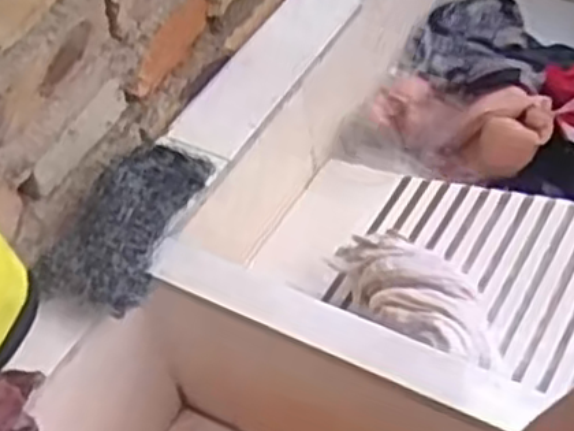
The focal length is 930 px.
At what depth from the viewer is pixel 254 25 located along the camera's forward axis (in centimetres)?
90.5

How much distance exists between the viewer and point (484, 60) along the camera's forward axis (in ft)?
3.408

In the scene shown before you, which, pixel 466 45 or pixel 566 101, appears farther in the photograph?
pixel 466 45

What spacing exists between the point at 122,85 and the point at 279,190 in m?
0.211

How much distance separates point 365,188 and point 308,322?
290mm

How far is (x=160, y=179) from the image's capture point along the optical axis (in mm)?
711

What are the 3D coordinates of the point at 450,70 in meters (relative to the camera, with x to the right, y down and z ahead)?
(0.185, -0.164, 1.046)

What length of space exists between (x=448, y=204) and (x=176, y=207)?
285mm

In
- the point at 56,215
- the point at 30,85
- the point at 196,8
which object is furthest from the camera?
the point at 196,8

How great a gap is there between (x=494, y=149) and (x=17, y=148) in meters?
0.483

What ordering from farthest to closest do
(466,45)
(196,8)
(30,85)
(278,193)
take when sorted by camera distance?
(466,45) → (278,193) → (196,8) → (30,85)

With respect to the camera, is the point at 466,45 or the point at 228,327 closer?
the point at 228,327

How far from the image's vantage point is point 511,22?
3.682 feet

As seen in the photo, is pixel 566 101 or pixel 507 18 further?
pixel 507 18

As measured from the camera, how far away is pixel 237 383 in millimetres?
764

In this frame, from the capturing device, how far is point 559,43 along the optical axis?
109.2 cm

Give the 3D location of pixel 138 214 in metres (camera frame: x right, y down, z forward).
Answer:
(-0.108, -0.001, 0.684)

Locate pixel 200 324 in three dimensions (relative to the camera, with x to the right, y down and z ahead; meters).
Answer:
(-0.066, 0.084, 0.719)

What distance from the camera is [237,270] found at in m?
0.688

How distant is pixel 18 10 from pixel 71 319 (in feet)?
0.692

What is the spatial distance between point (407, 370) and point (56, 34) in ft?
1.080

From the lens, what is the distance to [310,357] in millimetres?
651

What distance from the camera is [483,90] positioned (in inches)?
39.47
